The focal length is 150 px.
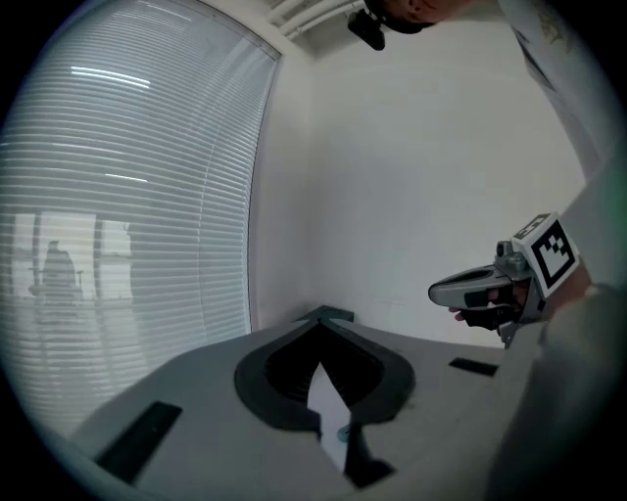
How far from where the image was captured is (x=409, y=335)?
1.394 feet

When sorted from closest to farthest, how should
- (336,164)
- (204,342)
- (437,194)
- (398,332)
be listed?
(204,342), (437,194), (398,332), (336,164)

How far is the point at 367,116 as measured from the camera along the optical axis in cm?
52.9

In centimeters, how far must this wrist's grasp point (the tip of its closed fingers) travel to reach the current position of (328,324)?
1.3

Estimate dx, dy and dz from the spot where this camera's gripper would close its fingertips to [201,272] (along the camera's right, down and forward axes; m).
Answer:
(-0.335, 0.013, 0.253)

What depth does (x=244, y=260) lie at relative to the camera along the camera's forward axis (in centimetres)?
47.3

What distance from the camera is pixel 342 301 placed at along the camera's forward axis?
0.586 meters

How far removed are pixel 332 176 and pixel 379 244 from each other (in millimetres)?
369

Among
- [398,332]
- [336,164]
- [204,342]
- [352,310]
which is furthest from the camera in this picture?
[336,164]

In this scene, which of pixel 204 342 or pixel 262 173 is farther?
pixel 262 173

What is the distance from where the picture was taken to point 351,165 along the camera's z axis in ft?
1.903

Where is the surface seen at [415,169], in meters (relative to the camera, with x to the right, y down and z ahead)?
(0.364, -0.289, 0.435)

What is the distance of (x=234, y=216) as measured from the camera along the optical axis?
44.6 centimetres

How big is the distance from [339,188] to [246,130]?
17.63 inches

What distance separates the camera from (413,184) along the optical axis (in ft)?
1.448

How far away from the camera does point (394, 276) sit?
1.565 ft

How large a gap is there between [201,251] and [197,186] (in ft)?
0.633

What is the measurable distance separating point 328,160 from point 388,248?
0.487 metres

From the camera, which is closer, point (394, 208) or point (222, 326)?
point (222, 326)

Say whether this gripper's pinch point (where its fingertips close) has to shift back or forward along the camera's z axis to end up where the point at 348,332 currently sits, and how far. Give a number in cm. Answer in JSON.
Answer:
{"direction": "back", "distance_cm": 2.5}

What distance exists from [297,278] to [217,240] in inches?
14.14

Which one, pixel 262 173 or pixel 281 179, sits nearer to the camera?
pixel 262 173

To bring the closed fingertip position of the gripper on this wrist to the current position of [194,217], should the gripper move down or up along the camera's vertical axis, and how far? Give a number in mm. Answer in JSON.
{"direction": "up", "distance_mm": 143}

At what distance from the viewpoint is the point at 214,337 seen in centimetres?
37.1

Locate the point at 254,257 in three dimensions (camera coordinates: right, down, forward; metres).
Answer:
(-0.208, 0.029, 0.485)

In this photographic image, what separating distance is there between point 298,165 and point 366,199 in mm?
367

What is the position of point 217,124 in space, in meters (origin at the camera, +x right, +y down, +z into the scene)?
(-0.331, -0.427, 0.359)
